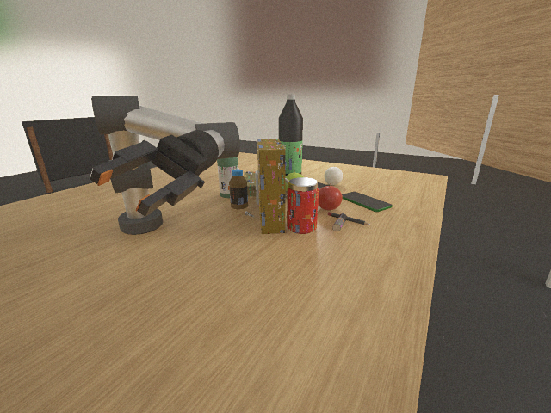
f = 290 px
The distance of the jar at (302, 205) from the spot at pixel (46, 373) is about 49.9 cm.
As for the ball at (333, 175) and the phone at (366, 201), the farther away is the ball.
The estimated depth of the spot at pixel (64, 286) from the camera is 50.2 cm.
